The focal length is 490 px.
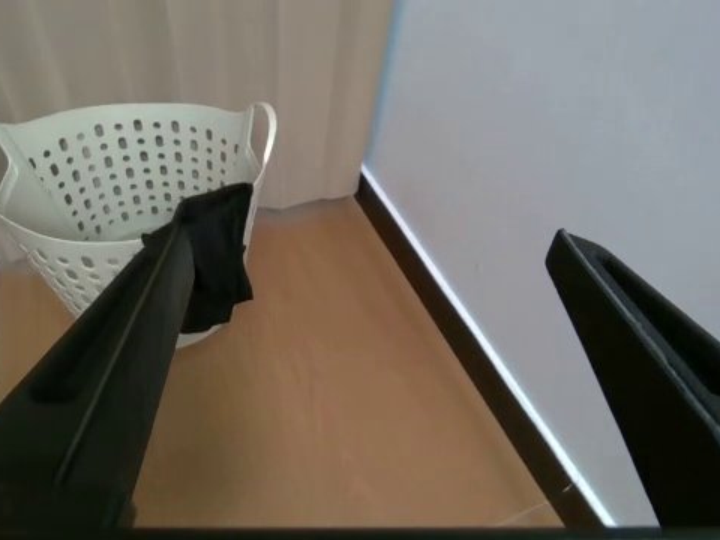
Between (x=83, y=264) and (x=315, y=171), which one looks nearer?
(x=83, y=264)

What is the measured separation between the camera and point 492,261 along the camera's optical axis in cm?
83.7

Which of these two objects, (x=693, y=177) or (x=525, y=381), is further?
(x=525, y=381)

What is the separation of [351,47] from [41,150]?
23.16 inches

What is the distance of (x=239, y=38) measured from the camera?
0.838 metres

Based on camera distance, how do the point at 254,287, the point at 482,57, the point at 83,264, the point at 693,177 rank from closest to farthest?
the point at 693,177 → the point at 83,264 → the point at 482,57 → the point at 254,287

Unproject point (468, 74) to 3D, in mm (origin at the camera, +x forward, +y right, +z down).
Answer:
(786, 173, -312)

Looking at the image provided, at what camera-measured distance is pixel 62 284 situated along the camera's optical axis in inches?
28.20

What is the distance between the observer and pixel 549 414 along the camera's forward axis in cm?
79.6

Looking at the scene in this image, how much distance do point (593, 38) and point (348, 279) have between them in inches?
25.85

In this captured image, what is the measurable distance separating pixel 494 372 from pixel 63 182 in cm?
84.8

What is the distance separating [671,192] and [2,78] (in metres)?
0.959

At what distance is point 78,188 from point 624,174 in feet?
2.924

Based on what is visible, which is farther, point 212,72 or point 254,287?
point 254,287

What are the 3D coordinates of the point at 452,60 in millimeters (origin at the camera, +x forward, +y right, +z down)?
(813, 152, -345)

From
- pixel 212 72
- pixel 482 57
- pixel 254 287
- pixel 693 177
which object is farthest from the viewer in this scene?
pixel 254 287

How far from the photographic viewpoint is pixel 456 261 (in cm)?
93.7

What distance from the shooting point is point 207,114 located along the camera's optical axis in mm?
890

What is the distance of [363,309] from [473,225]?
303mm

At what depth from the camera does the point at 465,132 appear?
82.3 centimetres

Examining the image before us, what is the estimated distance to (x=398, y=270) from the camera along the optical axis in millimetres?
1128

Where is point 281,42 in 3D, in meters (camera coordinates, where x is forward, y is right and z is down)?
(0.866, -0.140, -0.406)

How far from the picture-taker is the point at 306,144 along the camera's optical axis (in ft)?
3.502
